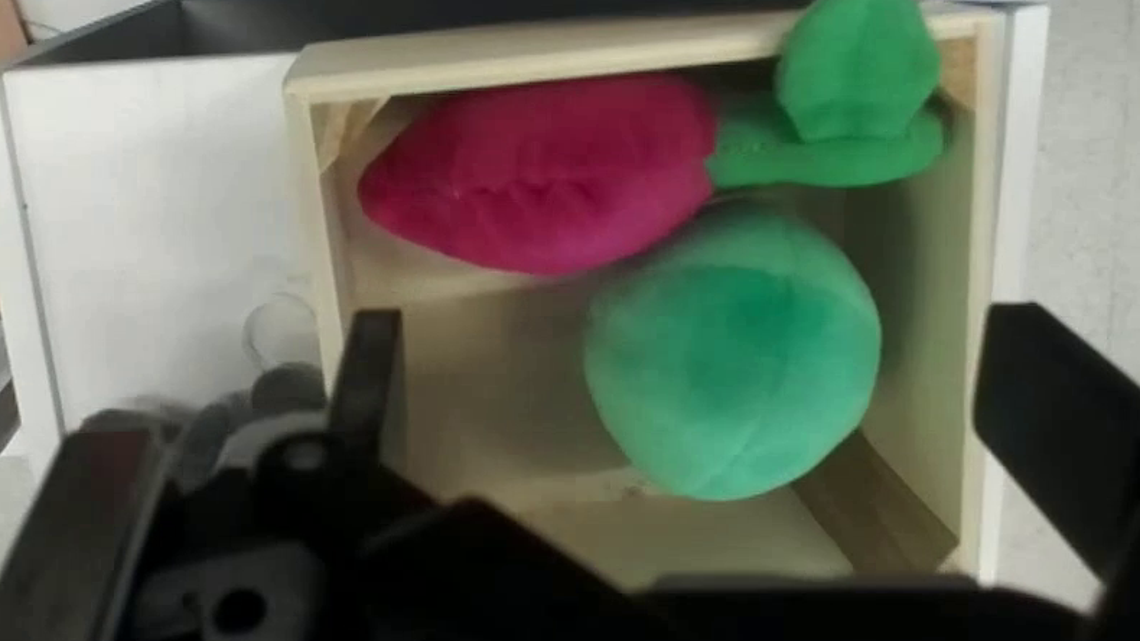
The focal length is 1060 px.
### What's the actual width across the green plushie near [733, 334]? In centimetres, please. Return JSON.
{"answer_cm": 6.3}

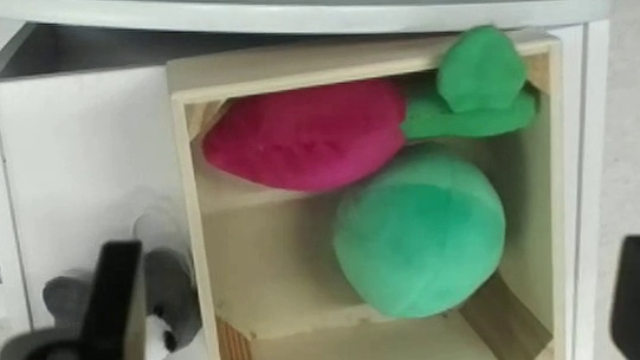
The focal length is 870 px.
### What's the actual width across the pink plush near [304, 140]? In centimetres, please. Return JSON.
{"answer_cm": 3.8}

